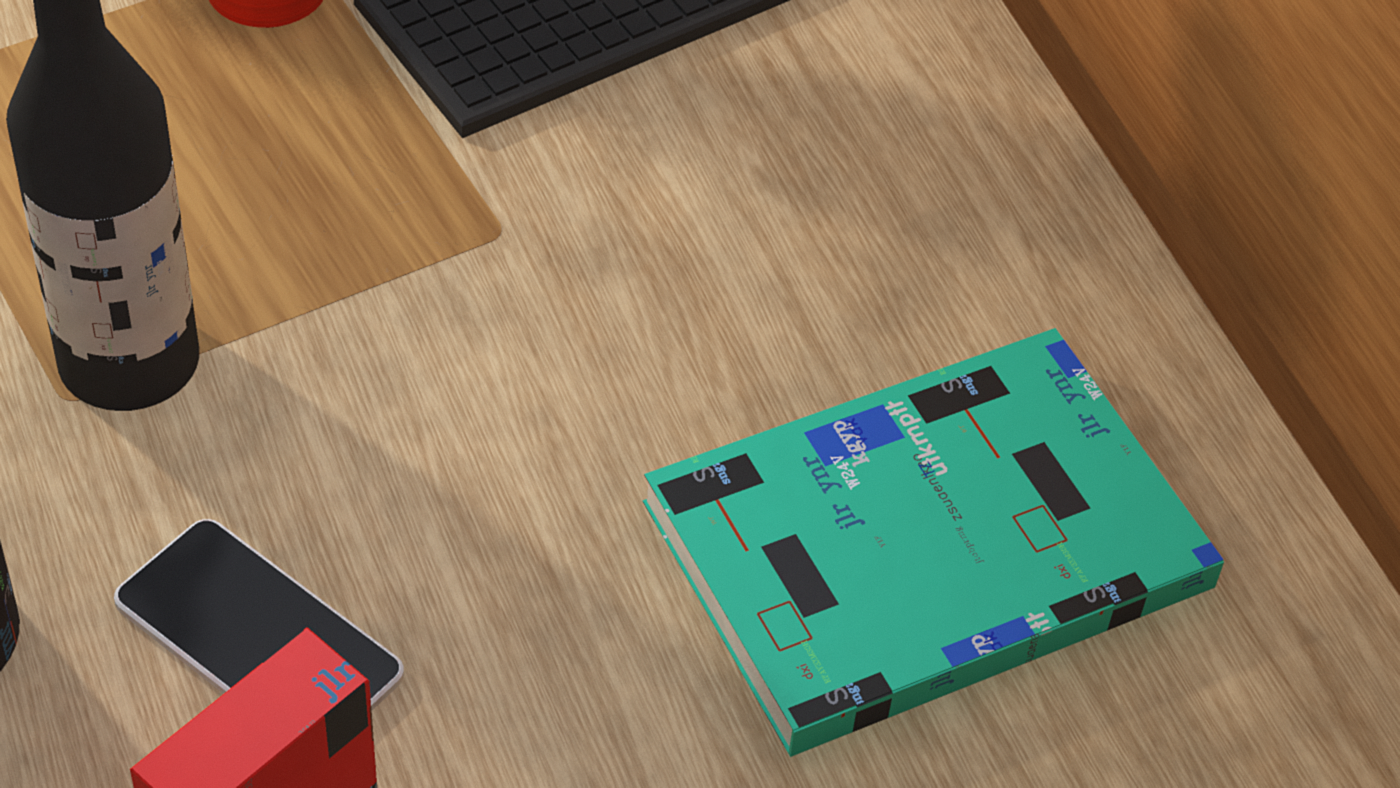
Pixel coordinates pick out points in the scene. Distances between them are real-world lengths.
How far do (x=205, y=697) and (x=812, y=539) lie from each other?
0.313 m

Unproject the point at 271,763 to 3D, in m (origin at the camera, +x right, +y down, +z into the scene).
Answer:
(-0.174, 0.150, 1.098)

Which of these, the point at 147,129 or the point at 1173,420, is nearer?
the point at 147,129

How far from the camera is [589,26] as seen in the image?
1.614 meters

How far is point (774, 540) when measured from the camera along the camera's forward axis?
1.377 m

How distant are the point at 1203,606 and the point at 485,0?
568mm

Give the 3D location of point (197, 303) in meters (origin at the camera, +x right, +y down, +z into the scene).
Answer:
(-0.276, -0.050, 1.485)

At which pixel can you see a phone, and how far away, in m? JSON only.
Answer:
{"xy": [239, 611], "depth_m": 1.351}

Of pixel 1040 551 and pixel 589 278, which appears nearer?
pixel 1040 551

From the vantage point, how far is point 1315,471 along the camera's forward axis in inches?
57.24

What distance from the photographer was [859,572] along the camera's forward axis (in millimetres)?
1367

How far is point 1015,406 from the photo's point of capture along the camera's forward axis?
1440 mm

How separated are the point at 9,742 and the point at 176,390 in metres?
0.225

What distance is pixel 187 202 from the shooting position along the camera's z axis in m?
1.531

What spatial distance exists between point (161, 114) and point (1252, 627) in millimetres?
607

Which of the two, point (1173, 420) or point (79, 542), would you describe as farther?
point (1173, 420)

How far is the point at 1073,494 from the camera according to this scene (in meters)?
1.405

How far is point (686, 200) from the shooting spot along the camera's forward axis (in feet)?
5.096
